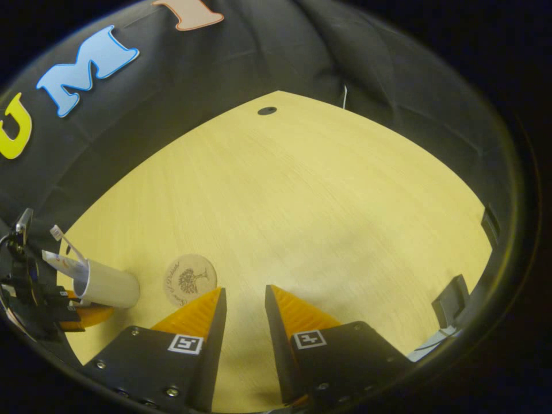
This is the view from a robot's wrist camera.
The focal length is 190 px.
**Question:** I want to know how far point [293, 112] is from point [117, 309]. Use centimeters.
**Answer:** About 67.1 centimeters apart.

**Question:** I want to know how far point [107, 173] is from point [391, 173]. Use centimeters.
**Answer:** About 81.2 centimeters apart.

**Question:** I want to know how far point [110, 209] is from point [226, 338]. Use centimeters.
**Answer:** About 53.2 centimeters apart.

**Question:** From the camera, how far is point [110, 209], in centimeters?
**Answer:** I'd say 39.5 centimeters.

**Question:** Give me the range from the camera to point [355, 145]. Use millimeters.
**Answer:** Somewhere near 316 millimeters.

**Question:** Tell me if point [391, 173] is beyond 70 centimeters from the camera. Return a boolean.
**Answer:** false

